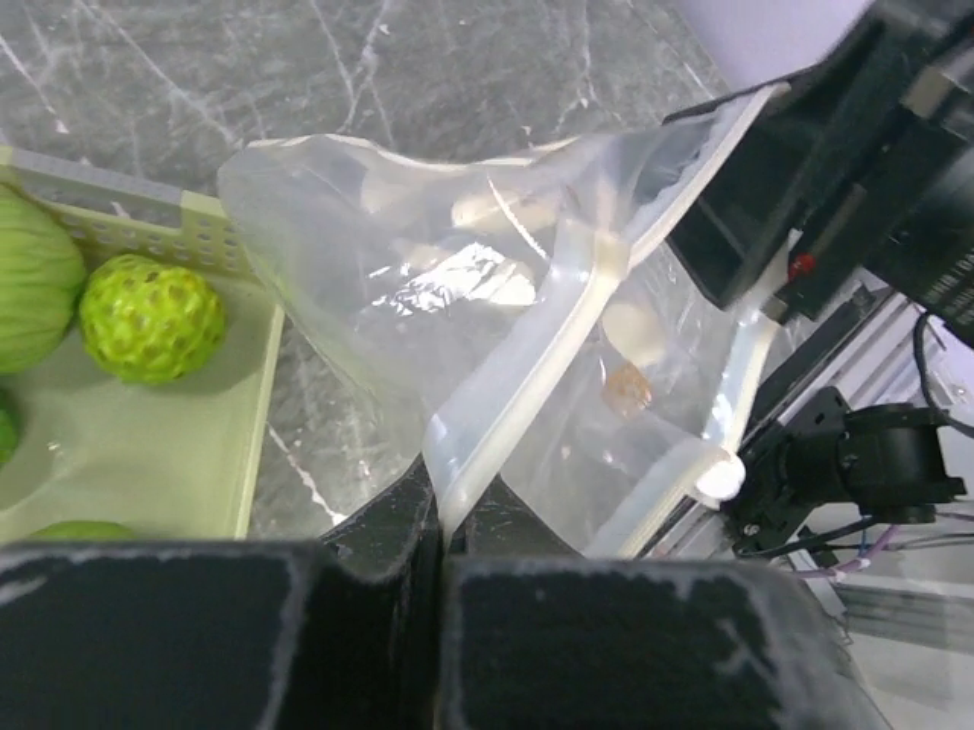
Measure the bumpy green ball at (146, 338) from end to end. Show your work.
True span ~ 6.9 cm
Endpoints: (135, 382), (167, 265)
Span in pixels = sqrt((167 - 135)**2 + (382 - 265)**2) = 121 px
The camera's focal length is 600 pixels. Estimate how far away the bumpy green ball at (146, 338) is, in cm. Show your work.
Distance = focal length * true span / span in pixels = 600 * 6.9 / 121 = 34.2 cm
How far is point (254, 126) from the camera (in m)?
0.439
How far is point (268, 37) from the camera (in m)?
0.460
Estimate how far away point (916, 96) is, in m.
0.127
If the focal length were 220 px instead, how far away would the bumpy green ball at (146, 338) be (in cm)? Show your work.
Distance = focal length * true span / span in pixels = 220 * 6.9 / 121 = 12.5 cm
